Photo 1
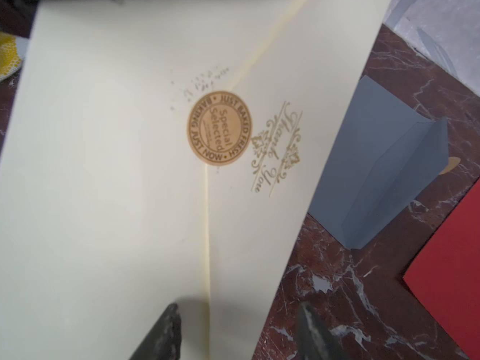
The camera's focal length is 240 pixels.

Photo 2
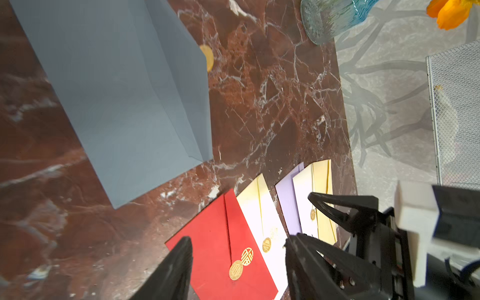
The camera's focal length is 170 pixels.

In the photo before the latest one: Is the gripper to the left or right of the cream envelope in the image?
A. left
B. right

B. right

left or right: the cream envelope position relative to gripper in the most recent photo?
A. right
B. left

A. right

